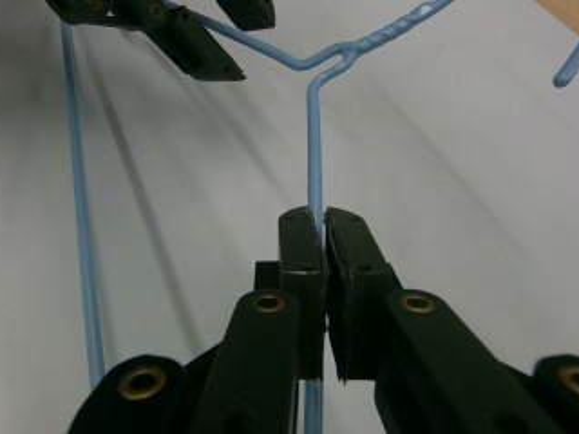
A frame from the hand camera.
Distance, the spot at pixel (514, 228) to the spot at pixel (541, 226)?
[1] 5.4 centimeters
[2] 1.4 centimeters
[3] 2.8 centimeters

2

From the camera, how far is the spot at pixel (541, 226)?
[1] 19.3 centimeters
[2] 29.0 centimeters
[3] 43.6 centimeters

1

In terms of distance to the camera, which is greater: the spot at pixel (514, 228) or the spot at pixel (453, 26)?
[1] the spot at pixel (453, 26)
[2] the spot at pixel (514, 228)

1

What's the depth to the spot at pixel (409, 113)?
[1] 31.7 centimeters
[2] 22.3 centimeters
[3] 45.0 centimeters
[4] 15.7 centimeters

2

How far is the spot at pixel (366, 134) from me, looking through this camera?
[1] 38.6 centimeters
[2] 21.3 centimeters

2

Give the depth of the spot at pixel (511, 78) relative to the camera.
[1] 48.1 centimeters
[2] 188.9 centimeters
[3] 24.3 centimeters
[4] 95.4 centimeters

3

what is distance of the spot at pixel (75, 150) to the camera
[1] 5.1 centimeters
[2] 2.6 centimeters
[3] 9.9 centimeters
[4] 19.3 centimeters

4

